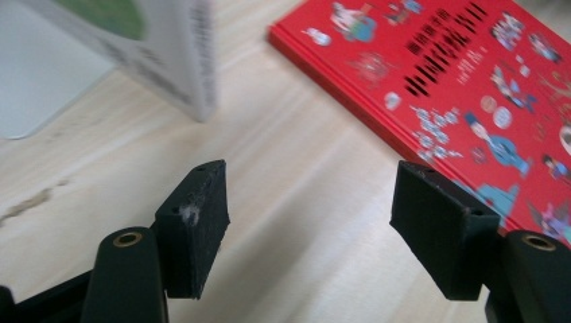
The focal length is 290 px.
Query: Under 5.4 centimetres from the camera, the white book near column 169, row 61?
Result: no
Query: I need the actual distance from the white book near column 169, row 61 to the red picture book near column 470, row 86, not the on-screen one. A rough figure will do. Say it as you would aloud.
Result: eighteen centimetres
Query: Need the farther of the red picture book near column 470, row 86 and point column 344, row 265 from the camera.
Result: the red picture book near column 470, row 86
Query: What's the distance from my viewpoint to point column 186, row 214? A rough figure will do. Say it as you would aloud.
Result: six centimetres
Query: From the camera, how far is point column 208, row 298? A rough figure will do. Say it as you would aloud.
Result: thirteen centimetres
